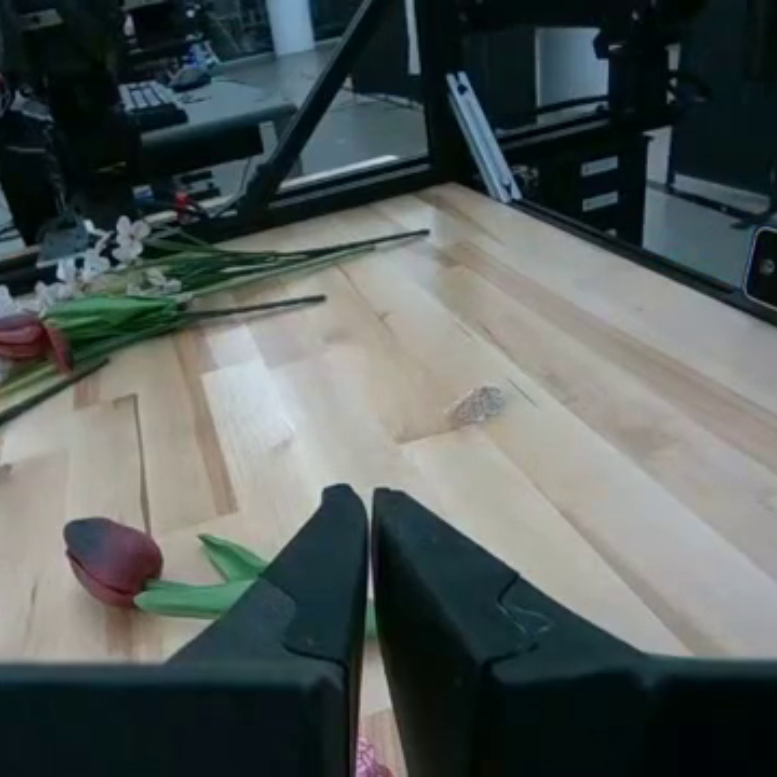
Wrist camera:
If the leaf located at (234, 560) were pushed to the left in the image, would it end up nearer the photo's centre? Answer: No
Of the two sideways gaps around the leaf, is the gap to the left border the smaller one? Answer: Yes
